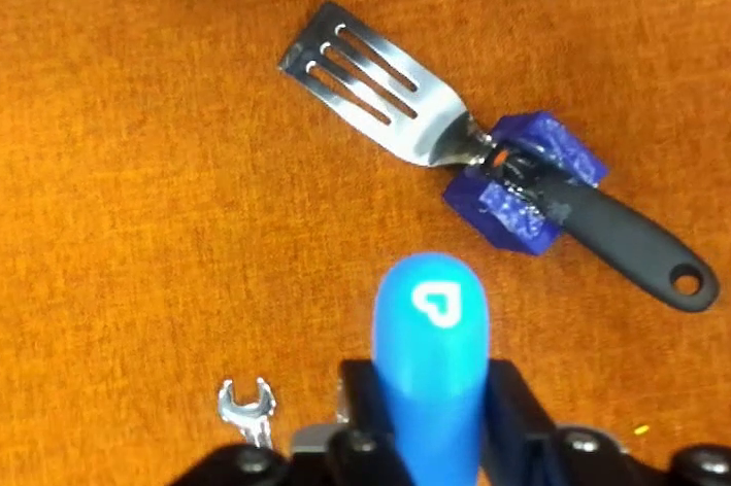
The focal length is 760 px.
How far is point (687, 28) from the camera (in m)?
0.39
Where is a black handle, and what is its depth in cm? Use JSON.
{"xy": [613, 231], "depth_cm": 32.3}
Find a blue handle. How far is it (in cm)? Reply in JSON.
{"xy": [431, 305], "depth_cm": 14.6}
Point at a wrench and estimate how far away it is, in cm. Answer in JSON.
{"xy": [242, 416], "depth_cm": 38.5}
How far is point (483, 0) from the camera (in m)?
0.39
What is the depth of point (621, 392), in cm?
38.8
